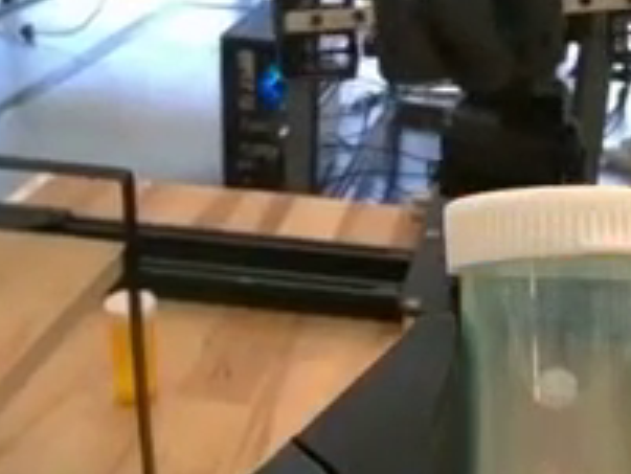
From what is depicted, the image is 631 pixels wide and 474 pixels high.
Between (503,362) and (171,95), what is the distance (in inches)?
141.41

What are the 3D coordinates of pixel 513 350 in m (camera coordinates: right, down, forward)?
(0.022, 0.012, 0.110)

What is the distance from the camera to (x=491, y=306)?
0.366ft

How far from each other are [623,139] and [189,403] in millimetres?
2946

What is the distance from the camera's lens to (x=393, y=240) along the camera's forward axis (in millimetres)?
785

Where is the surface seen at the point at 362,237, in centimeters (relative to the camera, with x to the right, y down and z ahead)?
(3.9, -0.1, 79.3)

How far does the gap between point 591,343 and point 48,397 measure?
1.777 ft

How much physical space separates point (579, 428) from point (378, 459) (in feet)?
0.14

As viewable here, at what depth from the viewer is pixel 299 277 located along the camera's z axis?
2.344 ft

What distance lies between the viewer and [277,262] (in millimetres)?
739

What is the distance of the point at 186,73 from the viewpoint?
3858 mm

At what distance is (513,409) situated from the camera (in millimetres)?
108

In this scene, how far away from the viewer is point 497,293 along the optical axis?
11.1 cm

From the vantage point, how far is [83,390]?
24.34 inches

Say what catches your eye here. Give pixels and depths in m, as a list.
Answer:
- teal bottle (569,456): 0.106 m
